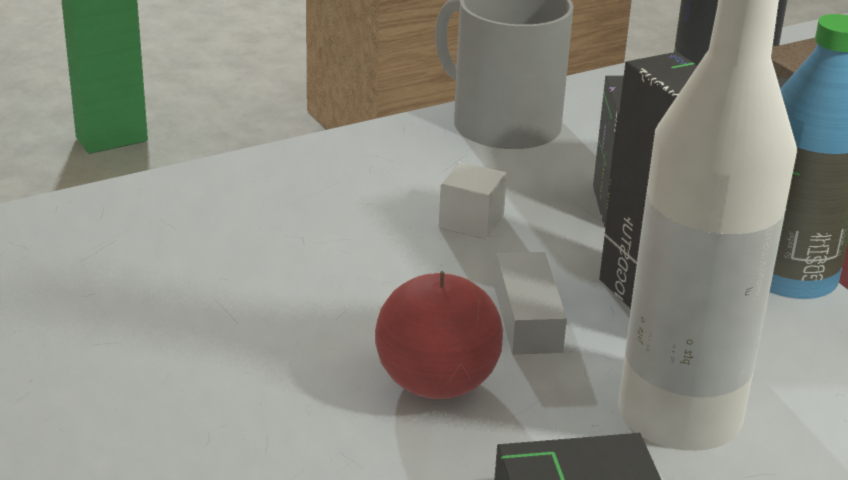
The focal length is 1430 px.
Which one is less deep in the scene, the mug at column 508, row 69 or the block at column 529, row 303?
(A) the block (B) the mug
(A) the block
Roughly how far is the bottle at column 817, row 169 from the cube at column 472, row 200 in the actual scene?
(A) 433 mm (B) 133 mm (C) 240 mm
(C) 240 mm
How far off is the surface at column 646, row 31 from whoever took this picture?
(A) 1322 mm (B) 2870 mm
(B) 2870 mm
